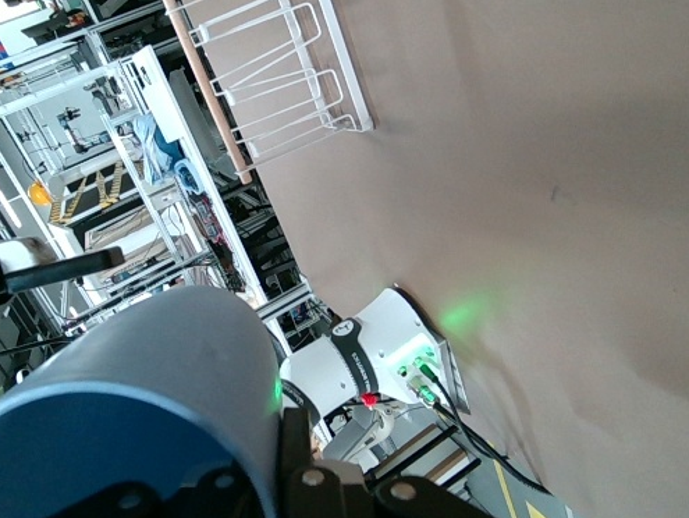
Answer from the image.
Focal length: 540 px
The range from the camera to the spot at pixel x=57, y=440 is 162mm.
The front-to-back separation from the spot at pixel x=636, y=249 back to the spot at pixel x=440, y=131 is 159mm.
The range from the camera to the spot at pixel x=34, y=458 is 153mm.
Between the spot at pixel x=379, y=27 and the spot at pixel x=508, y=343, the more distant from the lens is the spot at pixel x=508, y=343.
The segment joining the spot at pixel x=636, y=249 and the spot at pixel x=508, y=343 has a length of 287mm.
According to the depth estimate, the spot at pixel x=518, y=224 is 551mm from the camera.
